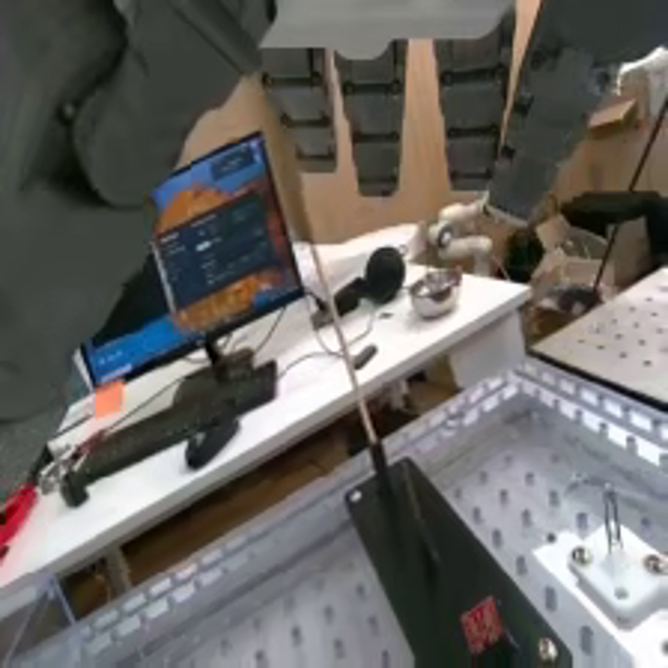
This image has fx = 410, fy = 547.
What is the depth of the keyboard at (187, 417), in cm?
82.6
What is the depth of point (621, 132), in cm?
258.6
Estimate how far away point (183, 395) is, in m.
1.016
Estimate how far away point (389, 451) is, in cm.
41.7
